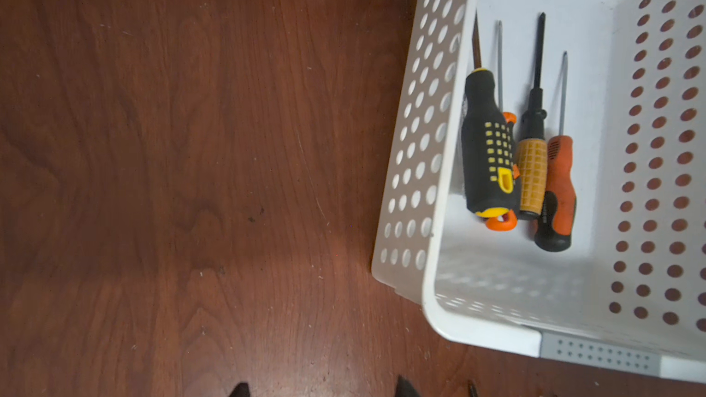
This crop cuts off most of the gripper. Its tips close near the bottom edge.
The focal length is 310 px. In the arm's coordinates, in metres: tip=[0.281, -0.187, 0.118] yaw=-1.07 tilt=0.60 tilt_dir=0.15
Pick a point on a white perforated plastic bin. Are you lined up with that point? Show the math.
White perforated plastic bin: at (650, 1)
Going straight down, the gripper lands at: (285, 314)
Error right in the image ≈ 0.298 m
Error up in the image ≈ 0.228 m
Image right, in the arm's axes = (cos(yaw), sin(yaw)) = (cos(-1.07), sin(-1.07)) = (0.480, -0.877)
Image up, in the arm's axes = (-sin(yaw), cos(yaw)) = (0.877, 0.480)
Move = error right × image right + error up × image up = 0.298 × (0.480, -0.877) + 0.228 × (0.877, 0.480) = (0.343, -0.152) m
Target = tip + move = (0.281, -0.187) + (0.343, -0.152) = (0.624, -0.339) m
Distance to move = √(0.343² + (-0.152)²) = 0.375 m
Lined up (within 0.02 m)? 0.375 ≥ 0.02, so no
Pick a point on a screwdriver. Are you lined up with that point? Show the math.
Screwdriver: at (558, 209)
Going straight down, the gripper lands at: (285, 314)
Error right in the image ≈ 0.197 m
Error up in the image ≈ 0.064 m
Image right, in the arm's axes = (cos(yaw), sin(yaw)) = (cos(-1.07), sin(-1.07)) = (0.480, -0.877)
Image up, in the arm's axes = (-sin(yaw), cos(yaw)) = (0.877, 0.480)
Move = error right × image right + error up × image up = 0.197 × (0.480, -0.877) + 0.064 × (0.877, 0.480) = (0.151, -0.142) m
Target = tip + move = (0.281, -0.187) + (0.151, -0.142) = (0.432, -0.329) m
Distance to move = √(0.151² + (-0.142)²) = 0.207 m
Lined up (within 0.02 m)? 0.207 ≥ 0.02, so no
